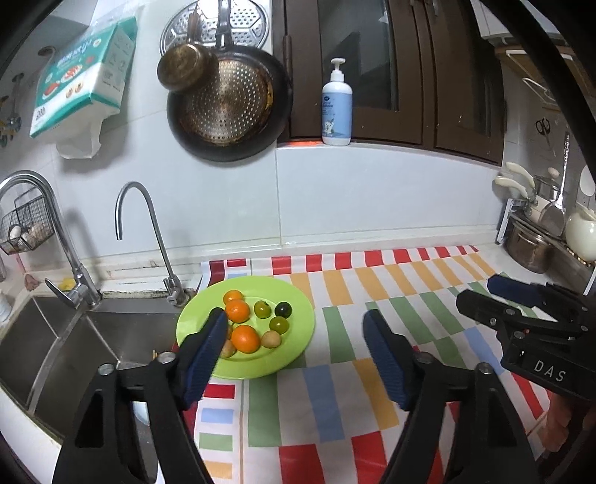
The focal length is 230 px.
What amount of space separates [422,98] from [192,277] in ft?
2.345

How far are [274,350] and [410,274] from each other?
1.093ft

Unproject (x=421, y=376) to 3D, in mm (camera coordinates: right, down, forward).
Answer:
(46, 45, 66)

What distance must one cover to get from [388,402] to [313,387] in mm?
100

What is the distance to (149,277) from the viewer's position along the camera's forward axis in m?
0.472

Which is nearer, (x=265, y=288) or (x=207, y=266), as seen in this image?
(x=265, y=288)

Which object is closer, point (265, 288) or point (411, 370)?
point (411, 370)

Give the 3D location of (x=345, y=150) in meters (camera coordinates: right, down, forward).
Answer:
(0.099, -0.201, 0.412)

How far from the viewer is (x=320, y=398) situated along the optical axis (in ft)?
0.788

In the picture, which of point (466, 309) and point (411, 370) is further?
point (466, 309)

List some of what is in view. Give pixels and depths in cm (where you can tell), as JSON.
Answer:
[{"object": "pump bottle", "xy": [336, 111], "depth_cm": 37.6}, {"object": "fruits", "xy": [246, 336], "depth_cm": 28.9}, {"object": "pan", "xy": [228, 100], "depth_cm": 30.1}, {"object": "sink", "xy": [74, 345]}]

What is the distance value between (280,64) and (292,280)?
0.414 metres

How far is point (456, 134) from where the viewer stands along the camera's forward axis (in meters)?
0.462

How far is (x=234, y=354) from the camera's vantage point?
29.8cm

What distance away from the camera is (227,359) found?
11.29 inches

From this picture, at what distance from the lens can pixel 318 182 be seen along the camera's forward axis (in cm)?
43.9

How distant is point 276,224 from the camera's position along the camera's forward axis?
1.559 ft

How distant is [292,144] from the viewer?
1.371 feet
